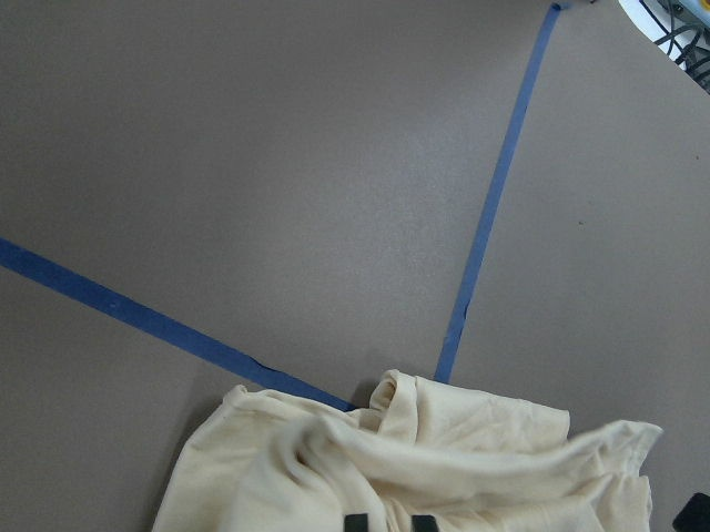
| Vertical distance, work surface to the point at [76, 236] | 0 millimeters. |
